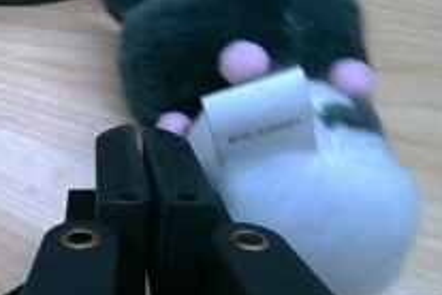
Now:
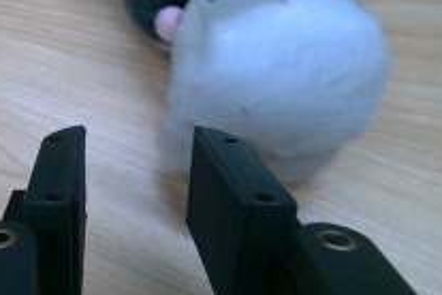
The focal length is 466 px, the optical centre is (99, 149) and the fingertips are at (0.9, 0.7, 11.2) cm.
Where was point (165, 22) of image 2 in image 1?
[169, 128]
